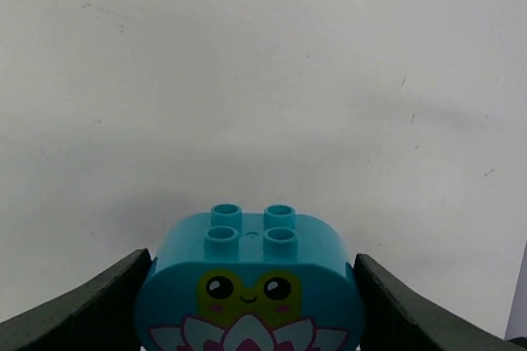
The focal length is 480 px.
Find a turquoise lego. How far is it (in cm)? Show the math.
Position in the image: (250, 294)
Endpoints: (141, 289), (358, 292)
Apparent size = √((358 − 141)² + (292 − 289)²) = 217 px
True size ≈ 5.6 cm
Distance = focal length × true size ÷ apparent size = 480 × 5.6 ÷ 217 = 12.4 cm
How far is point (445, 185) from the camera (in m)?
0.486
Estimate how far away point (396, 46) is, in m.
0.411
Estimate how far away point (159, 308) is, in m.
0.123
